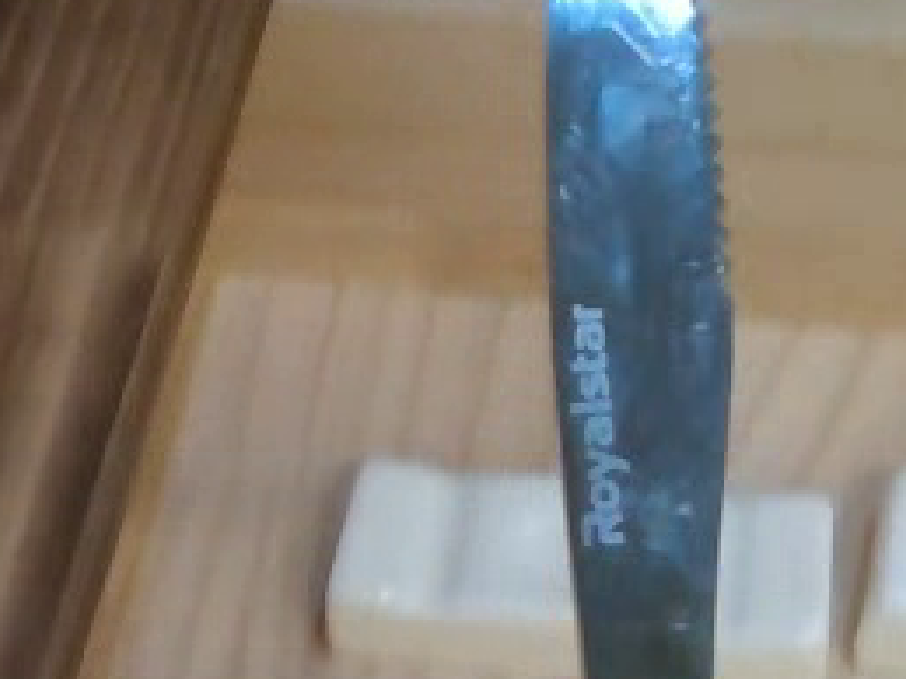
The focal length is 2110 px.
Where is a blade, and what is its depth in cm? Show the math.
Position in the image: (627, 414)
Opposite edges: (559, 377), (730, 364)
Size in pixels = √((730 − 559)² + (377 − 364)²) = 171 px
Real size ≈ 1.4 cm
Depth = focal length × real size ÷ size in pixels = 2110 × 1.4 ÷ 171 = 17.3 cm
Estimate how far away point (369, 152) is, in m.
0.485
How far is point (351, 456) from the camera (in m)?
0.498
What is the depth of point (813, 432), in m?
0.488
